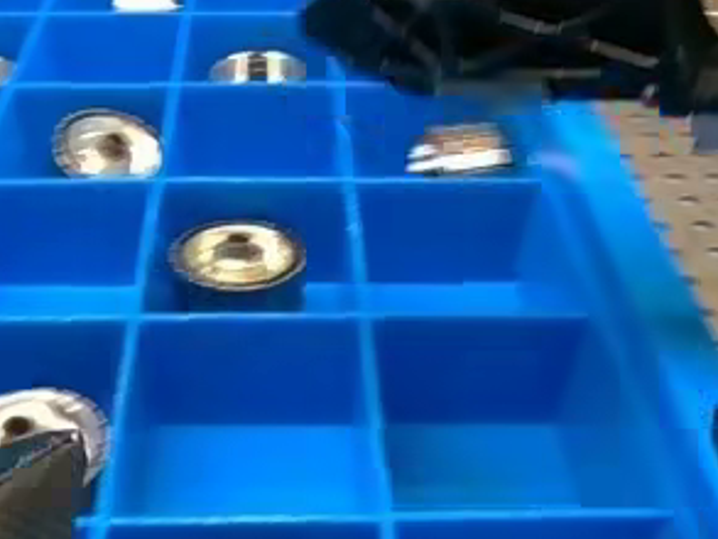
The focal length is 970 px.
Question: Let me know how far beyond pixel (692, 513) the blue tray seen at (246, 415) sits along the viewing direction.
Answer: About 0.063 m

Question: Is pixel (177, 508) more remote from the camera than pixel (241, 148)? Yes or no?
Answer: No

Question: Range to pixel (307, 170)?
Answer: About 0.311 m

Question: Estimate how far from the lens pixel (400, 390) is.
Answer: About 0.236 m

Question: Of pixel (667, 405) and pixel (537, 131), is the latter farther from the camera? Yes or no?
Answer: Yes

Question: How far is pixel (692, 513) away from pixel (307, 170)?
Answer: About 0.173 m

